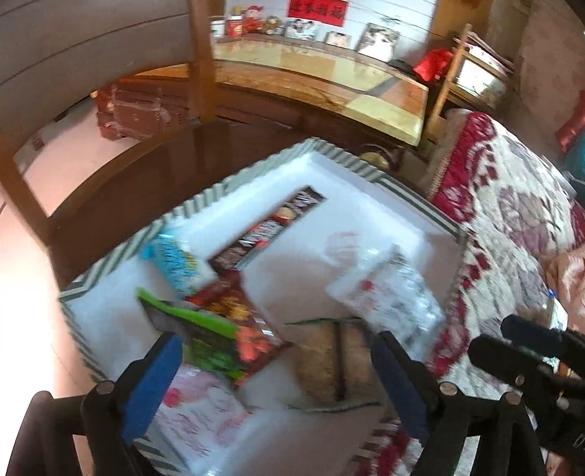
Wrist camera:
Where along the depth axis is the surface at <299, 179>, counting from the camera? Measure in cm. 29.5 cm.
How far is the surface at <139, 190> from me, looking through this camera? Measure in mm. 265 mm.
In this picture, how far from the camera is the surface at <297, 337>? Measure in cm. 16.0 cm.
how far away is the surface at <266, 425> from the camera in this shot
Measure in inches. 5.3 in.
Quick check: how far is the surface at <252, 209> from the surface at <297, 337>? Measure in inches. 5.6 in.
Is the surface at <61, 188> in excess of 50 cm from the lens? Yes.
